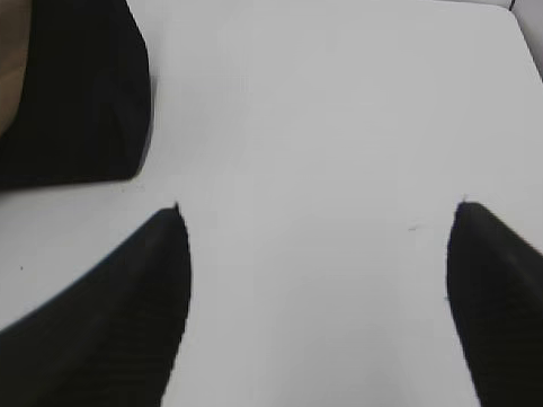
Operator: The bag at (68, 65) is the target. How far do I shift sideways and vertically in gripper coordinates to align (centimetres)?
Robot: left by 18.9, down by 5.4
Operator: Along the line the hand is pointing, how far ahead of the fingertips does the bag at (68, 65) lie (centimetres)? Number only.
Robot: 31.7
